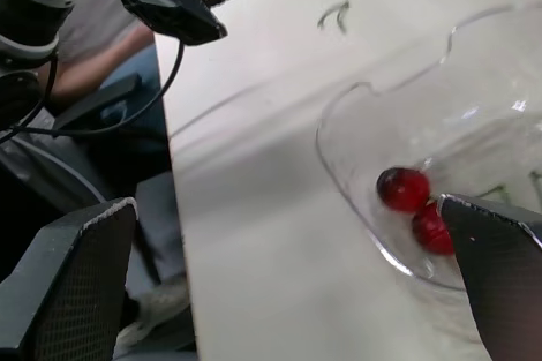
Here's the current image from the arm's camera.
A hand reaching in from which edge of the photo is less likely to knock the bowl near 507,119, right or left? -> Left.
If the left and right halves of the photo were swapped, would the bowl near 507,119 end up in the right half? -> No.
